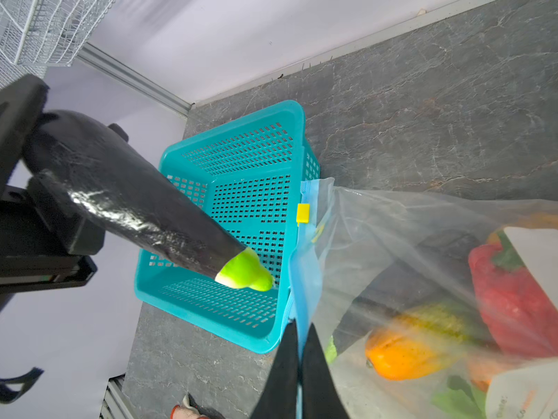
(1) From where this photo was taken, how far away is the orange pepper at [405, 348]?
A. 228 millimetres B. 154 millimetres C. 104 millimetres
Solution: A. 228 millimetres
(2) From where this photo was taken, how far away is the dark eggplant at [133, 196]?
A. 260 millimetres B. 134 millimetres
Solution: B. 134 millimetres
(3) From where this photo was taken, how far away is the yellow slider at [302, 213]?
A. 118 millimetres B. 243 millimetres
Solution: B. 243 millimetres
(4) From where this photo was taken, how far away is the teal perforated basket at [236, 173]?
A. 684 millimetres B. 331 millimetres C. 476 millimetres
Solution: C. 476 millimetres
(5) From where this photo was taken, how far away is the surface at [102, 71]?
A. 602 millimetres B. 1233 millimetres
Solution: A. 602 millimetres
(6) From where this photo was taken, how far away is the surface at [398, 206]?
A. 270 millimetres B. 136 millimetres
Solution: A. 270 millimetres
